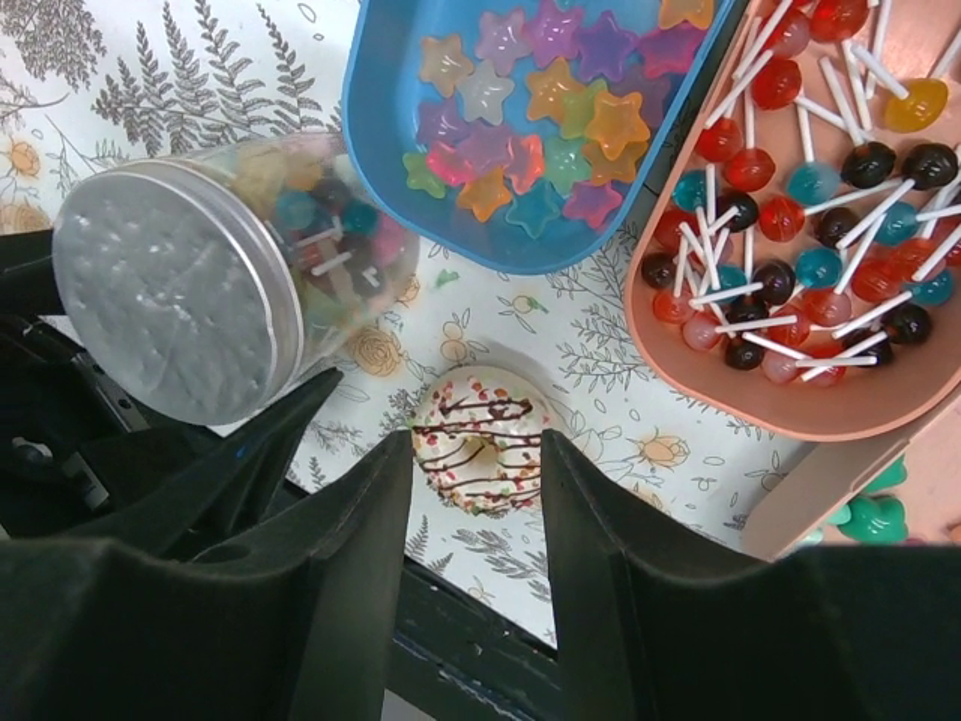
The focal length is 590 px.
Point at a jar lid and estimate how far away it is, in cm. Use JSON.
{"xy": [177, 293], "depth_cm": 17.8}
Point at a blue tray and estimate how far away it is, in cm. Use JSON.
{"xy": [385, 90], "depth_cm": 21.1}
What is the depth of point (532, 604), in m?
0.33
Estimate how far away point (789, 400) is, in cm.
20.6
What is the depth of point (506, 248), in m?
0.22
